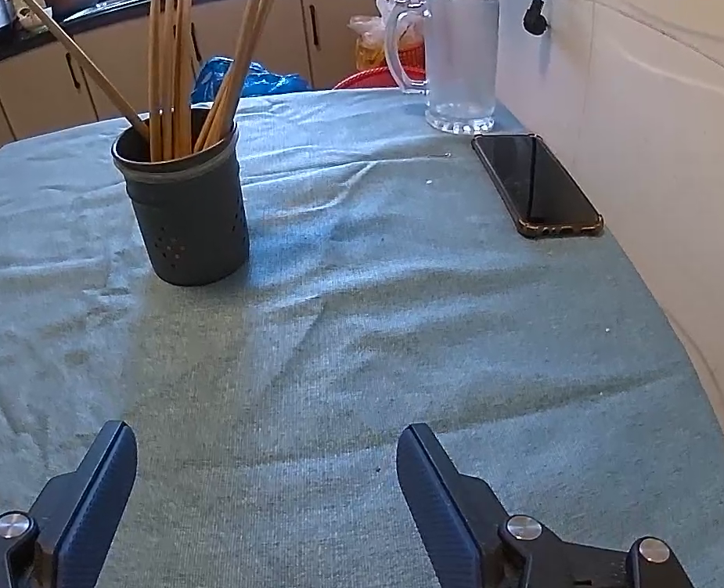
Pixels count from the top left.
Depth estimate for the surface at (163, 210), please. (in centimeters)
roughly 27 centimeters
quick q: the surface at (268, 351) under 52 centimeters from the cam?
yes
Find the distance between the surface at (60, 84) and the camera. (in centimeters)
roughly 125 centimeters
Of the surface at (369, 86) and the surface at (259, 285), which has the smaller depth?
the surface at (259, 285)
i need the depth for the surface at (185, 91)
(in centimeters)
roughly 29 centimeters
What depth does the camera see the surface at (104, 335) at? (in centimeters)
roughly 28 centimeters
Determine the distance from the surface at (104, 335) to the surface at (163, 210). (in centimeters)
roughly 9 centimeters
